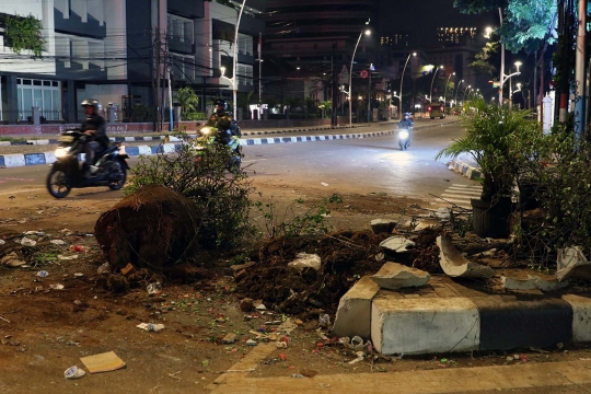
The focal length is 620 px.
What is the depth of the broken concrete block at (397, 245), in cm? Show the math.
Endpoints: (379, 245), (415, 243)
Actual size: about 32.5 cm
Size in the image = sqrt((415 - 379)^2 + (245 - 243)^2) = 36 px
Depth = focal length * actual size / size in the image = 620 * 32.5 / 36 = 559.7 cm
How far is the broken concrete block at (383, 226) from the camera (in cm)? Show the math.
Endpoints: (369, 223), (397, 223)
Actual size: about 28.9 cm
Size in the image = 397 - 369 = 28 px
Depth = focal length * actual size / size in the image = 620 * 28.9 / 28 = 639.9 cm
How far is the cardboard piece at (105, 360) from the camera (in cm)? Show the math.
Endpoints: (84, 366), (121, 358)
Actual size: about 23.9 cm
Size in the image = sqrt((121 - 84)^2 + (366 - 358)^2) = 38 px
Depth = focal length * actual size / size in the image = 620 * 23.9 / 38 = 389.9 cm
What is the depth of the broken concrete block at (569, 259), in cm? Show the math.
Endpoints: (556, 269), (586, 259)
Actual size: about 26.7 cm
Size in the image = sqrt((586 - 556)^2 + (269 - 259)^2) = 32 px
Depth = focal length * actual size / size in the image = 620 * 26.7 / 32 = 517.3 cm
